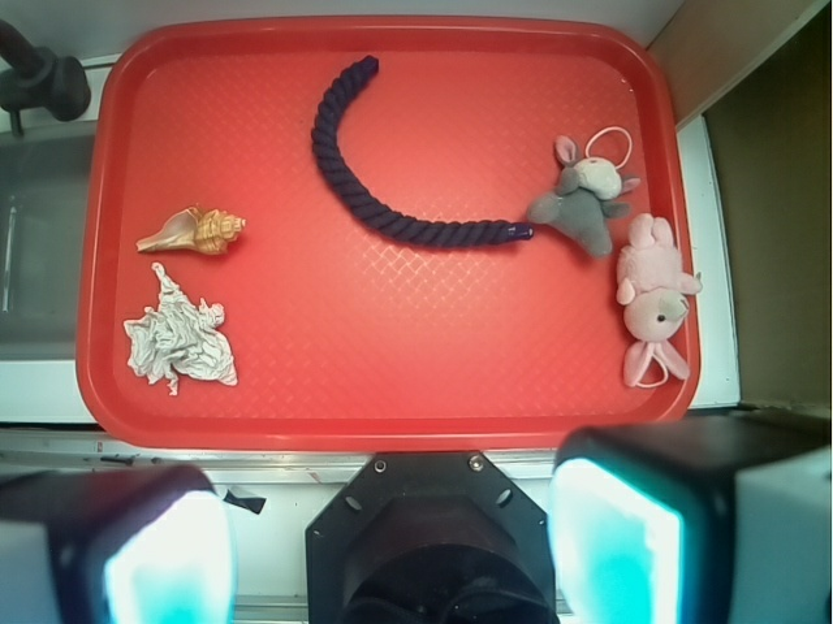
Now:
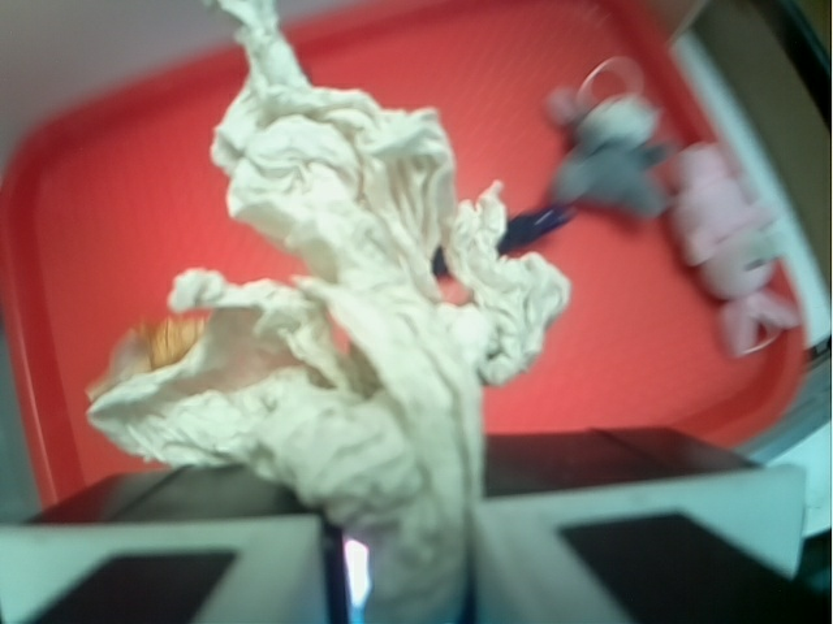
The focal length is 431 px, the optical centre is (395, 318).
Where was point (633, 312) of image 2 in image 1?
[560, 324]
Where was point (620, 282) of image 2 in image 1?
[558, 298]
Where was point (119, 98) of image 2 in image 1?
[229, 30]
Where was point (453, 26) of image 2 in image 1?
[506, 59]
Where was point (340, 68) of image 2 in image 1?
[406, 63]
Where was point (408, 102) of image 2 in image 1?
[449, 107]
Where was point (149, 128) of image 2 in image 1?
[245, 61]
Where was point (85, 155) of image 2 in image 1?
[189, 65]
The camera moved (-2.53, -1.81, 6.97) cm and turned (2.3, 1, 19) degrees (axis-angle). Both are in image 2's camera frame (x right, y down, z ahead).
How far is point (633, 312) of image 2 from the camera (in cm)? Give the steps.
Same point in image 1: (560, 324)
Lens distortion: small
Without the rotation = (560, 324) rotated by (-2.3, -1, -19) degrees = (547, 288)
Parallax in x = 547 - 633 = -86 px
Pixels from centre = 547 - 395 = 152 px
Depth = (focal length * move right - pixels from centre * move ahead) / parallax = (431 * (-2.53) - 152 * 6.97) / (-86) = (-1090.43 - 1059.44) / (-86) = -2149.87 / (-86) = 25.0 cm
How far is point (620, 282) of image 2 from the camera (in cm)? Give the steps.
Same point in image 1: (558, 298)
Lens distortion: small
Without the rotation = (558, 298) rotated by (-2.3, -1, -19) degrees = (537, 265)
Parallax in x = 537 - 620 = -83 px
Pixels from centre = 537 - 395 = 142 px
Depth = (focal length * move right - pixels from centre * move ahead) / parallax = (431 * (-2.53) - 142 * 6.97) / (-83) = (-1090.43 - 989.74) / (-83) = -2080.17 / (-83) = 25.1 cm
